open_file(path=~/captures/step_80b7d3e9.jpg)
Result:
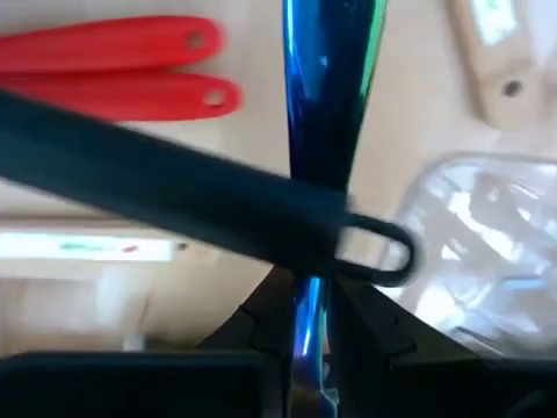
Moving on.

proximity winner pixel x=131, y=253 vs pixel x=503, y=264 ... pixel x=131, y=253
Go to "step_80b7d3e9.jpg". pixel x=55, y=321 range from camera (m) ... 0.193
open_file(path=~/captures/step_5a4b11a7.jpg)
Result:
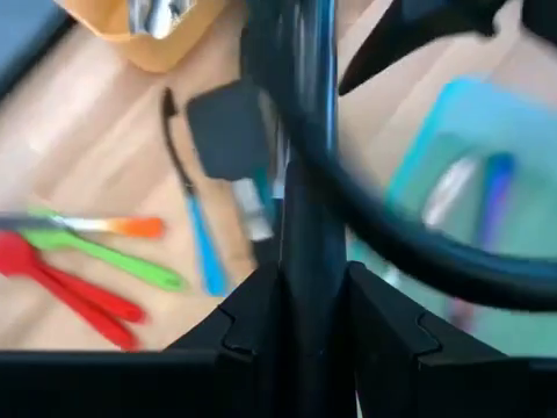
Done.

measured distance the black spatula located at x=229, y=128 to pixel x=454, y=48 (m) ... 0.231
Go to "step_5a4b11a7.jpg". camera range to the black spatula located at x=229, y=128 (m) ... 0.362
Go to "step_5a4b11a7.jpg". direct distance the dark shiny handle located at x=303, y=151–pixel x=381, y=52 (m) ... 0.111
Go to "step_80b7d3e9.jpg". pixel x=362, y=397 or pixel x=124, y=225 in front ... pixel x=362, y=397
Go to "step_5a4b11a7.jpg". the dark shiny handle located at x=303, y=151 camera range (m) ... 0.104
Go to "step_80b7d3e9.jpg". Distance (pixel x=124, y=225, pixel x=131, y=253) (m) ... 0.014
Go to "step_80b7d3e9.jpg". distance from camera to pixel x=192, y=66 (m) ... 0.143
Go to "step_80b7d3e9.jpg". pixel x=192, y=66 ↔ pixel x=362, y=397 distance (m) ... 0.126
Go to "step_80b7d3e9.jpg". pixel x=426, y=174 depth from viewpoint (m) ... 0.199
